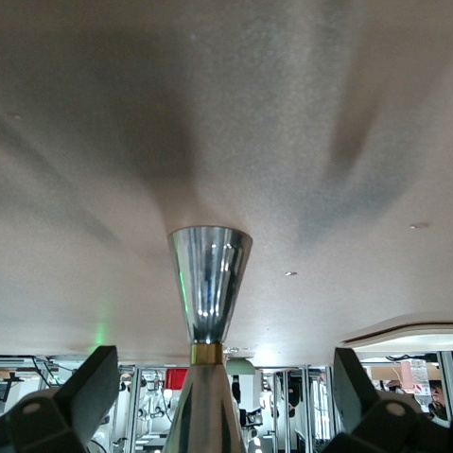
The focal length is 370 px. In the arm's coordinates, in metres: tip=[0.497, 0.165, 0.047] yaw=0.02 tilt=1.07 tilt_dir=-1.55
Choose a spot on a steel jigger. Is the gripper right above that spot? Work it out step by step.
Steel jigger: pixel (209, 284)
Going straight down, the gripper lands at: (225, 336)
Gap right in the image ≈ -0.006 m
Gap up in the image ≈ 0.018 m
Image right, in the arm's axes = (cos(yaw), sin(yaw)) = (cos(0.02), sin(0.02)) = (1.000, 0.020)
Image up, in the arm's axes = (-sin(yaw), cos(yaw)) = (-0.020, 1.000)
Move = gap right · image right + gap up · image up = -0.006 · (1.000, 0.020) + 0.018 · (-0.020, 1.000) = (-0.006, 0.018) m
Target = tip + move = (0.497, 0.165) + (-0.006, 0.018) = (0.491, 0.183) m
Length of the move = √((-0.006)² + 0.018²) = 0.019 m
Lined up (within 0.02 m)? 0.019 < 0.02, so yes
